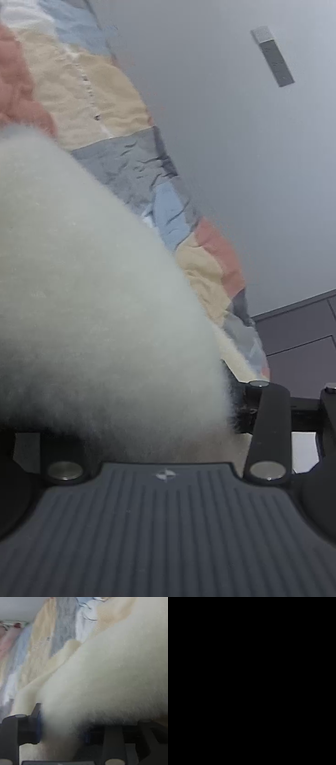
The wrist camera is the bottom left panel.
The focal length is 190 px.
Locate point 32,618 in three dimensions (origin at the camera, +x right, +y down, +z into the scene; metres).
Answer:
(-0.585, -0.714, 2.064)

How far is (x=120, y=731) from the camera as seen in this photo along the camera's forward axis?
84mm

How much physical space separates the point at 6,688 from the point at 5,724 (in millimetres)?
859

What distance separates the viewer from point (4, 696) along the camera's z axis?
0.841 metres

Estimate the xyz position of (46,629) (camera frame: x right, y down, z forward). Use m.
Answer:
(-0.155, -0.216, 0.778)

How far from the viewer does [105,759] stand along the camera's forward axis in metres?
0.064

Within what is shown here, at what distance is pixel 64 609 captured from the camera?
27.26 inches

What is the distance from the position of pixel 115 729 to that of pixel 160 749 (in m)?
0.026

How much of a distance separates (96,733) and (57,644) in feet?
1.802

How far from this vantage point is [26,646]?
881 millimetres

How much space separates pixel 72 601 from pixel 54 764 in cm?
67.8

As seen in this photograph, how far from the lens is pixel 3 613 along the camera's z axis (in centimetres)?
198.2

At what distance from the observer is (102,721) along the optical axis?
9.3cm

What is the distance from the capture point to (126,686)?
0.089m

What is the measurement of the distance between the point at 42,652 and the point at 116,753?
66.7 centimetres

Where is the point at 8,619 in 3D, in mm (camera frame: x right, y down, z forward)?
(-886, -718, 2064)

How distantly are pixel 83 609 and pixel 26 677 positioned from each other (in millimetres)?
336

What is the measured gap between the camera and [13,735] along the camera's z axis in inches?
3.09
